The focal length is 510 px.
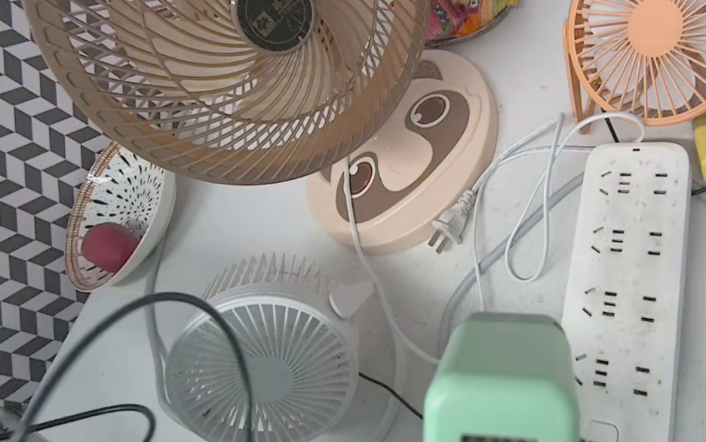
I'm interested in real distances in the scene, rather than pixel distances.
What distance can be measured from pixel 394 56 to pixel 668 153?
0.701 feet

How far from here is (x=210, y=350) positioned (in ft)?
1.15

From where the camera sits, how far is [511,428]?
3.05 inches

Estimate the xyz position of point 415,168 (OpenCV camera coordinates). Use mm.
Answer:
(58, -44, 446)

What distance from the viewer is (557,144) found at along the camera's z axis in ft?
1.29

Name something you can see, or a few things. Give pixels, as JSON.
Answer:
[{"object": "mint-green adapter", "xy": [499, 372]}]

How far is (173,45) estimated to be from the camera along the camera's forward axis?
330 mm

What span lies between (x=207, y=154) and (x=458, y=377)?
0.981 feet

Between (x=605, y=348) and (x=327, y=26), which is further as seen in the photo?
(x=327, y=26)

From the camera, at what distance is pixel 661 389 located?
0.29m

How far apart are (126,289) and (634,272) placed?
0.53 meters

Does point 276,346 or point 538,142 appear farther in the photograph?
point 538,142

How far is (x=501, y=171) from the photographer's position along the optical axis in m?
0.41

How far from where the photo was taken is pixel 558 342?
0.295 ft

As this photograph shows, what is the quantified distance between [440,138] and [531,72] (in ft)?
0.34

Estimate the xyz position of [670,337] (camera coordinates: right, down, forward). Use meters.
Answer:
(0.196, 0.067, 0.295)

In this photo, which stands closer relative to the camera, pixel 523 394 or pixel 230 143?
pixel 523 394

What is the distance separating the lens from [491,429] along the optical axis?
3.09 inches
